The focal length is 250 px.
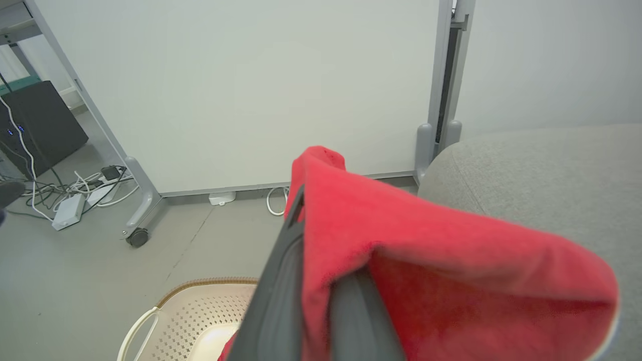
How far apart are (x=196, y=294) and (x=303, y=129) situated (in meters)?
0.490

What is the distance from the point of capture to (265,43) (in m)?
0.590

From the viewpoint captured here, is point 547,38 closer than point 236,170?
Yes

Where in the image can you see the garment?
[441, 280]

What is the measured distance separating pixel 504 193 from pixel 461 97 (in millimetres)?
452

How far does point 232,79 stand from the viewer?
64.7 cm

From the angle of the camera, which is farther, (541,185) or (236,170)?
(236,170)

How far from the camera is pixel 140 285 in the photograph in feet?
2.246

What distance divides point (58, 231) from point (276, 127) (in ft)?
3.350

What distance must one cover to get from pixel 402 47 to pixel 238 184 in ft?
2.138

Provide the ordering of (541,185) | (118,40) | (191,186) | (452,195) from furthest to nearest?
(191,186), (118,40), (452,195), (541,185)

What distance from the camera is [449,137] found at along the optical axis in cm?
71.2

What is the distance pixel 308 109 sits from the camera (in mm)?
687

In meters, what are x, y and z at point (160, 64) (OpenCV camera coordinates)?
(-0.418, -0.300, 0.628)

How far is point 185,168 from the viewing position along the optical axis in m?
0.831

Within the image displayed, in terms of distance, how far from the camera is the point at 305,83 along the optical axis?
0.645m

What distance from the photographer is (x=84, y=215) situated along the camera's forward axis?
100.0cm

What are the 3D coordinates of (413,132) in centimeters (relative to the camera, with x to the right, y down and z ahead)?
(27.4, -13.8, 71.4)
